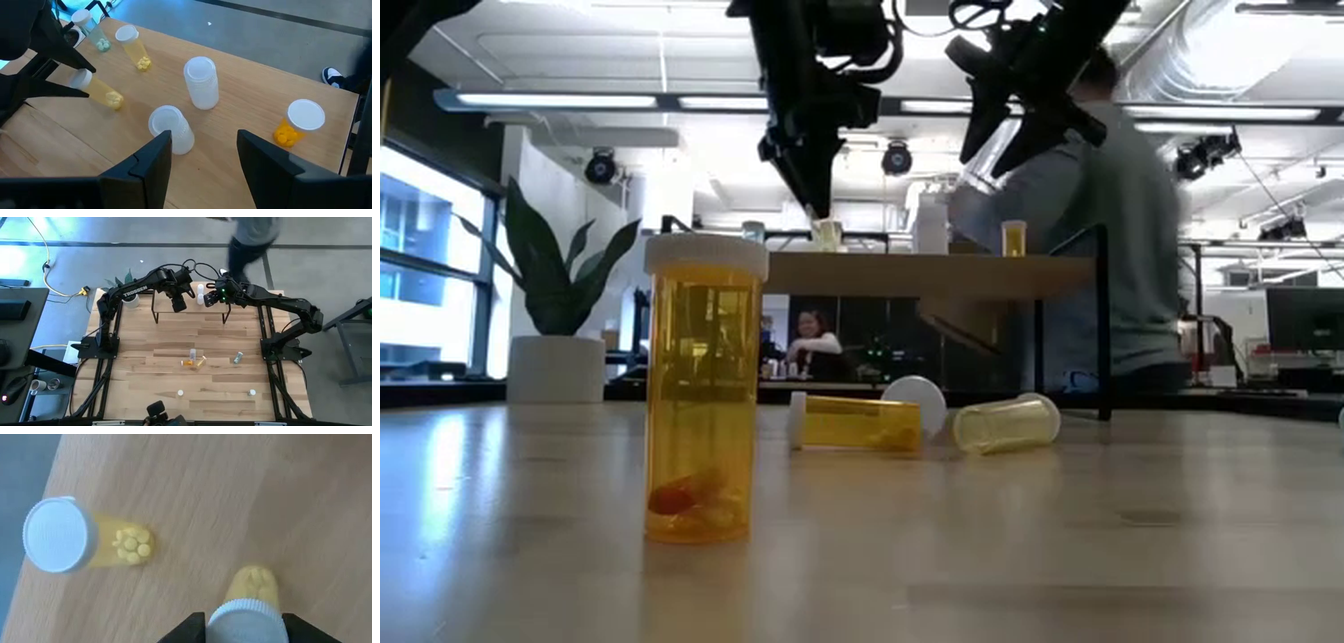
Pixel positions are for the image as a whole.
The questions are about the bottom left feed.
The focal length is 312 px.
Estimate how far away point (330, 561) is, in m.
0.15
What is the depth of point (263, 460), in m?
0.15
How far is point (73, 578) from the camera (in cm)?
17.6
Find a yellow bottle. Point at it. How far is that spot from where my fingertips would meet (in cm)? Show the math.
Where the fingertips would meet: pixel (248, 628), depth ≈ 11.0 cm
Yellow bottle: pixel (246, 634), depth ≈ 9.1 cm
Forward = object depth − fingertip depth = 9.1 − 11.0 = -1.9 cm
Right of the fingertips ≈ -0.2 cm
Down from the fingertips ≈ -0.1 cm
Total distance = √(forward² + right² + down²) = √((-1.9)² + (-0.2)² + (-0.1)²) = 1.9 cm
